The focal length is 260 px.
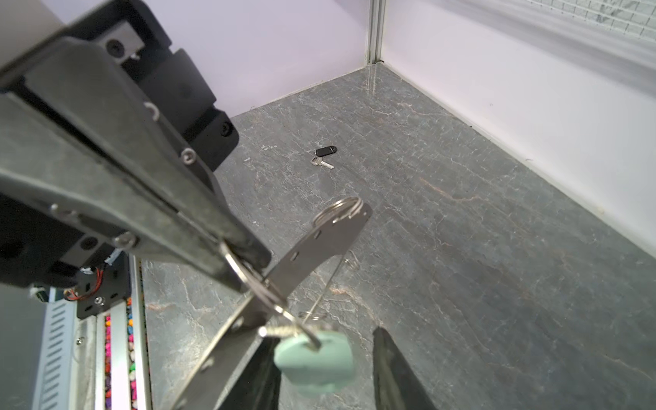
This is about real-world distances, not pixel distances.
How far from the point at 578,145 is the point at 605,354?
1.023 ft

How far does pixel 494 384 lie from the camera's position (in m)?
0.317

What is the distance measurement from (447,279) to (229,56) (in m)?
0.655

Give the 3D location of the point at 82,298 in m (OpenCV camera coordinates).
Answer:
(-0.377, 0.133, 0.398)

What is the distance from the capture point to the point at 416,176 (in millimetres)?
506

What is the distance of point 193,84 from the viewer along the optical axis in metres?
0.120

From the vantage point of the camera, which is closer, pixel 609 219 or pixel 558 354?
pixel 558 354

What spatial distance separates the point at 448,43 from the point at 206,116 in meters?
0.649

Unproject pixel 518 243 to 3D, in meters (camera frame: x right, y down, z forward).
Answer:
(0.304, 0.057, 0.416)

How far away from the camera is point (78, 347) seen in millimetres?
367

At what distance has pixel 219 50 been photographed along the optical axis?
60.3cm

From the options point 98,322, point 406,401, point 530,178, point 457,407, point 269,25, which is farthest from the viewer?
point 269,25

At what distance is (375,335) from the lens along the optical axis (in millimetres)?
95

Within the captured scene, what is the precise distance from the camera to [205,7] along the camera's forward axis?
0.539 meters

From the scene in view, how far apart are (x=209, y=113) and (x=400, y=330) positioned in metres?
0.343

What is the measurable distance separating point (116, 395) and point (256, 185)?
0.347 metres

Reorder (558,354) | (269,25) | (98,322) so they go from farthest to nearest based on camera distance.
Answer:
(269,25) → (98,322) → (558,354)

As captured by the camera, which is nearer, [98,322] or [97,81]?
[97,81]

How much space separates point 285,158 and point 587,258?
0.539m

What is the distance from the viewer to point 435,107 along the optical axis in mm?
627

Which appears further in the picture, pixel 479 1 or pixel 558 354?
pixel 479 1

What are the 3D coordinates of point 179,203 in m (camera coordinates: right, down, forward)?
(-0.037, 0.000, 0.064)

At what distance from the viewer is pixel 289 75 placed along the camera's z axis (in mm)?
725
